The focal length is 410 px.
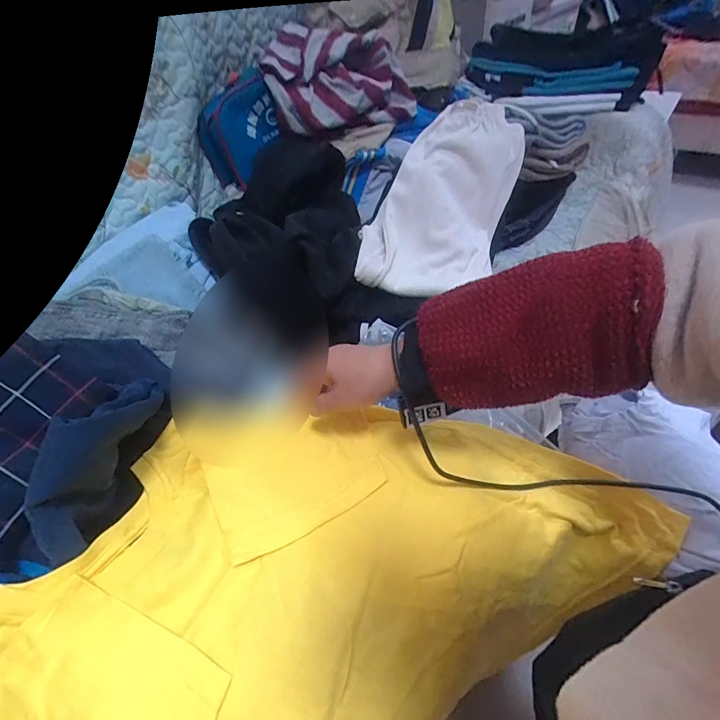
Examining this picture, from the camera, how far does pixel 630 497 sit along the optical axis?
0.403 meters

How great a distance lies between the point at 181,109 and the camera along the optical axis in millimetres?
702

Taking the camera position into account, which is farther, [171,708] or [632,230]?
[632,230]

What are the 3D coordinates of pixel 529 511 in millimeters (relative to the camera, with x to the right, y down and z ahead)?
(163, 147, 392)

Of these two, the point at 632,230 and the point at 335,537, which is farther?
the point at 632,230

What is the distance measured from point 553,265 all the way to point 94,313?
51.7 cm

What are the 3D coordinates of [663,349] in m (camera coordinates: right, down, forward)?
(0.188, -0.007, 0.251)

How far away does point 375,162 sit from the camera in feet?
2.753

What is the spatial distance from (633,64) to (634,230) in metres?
0.351

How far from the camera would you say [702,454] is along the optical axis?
15.99 inches

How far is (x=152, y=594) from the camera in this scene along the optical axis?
1.096ft

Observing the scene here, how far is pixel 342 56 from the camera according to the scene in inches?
31.06

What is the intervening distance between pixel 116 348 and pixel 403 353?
0.330 metres

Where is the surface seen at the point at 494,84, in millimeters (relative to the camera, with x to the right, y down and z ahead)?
(328, -674, 991)

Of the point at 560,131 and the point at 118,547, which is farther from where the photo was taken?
the point at 560,131

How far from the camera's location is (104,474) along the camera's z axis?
0.366 meters

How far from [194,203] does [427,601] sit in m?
0.775

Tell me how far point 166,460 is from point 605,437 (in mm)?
468

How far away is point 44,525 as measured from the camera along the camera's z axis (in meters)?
0.315

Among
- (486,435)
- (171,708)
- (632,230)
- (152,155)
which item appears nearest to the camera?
(171,708)

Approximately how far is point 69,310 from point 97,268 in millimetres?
114

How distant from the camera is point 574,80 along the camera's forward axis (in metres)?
0.937

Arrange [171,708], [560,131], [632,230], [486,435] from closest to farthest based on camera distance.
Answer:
[171,708], [486,435], [560,131], [632,230]
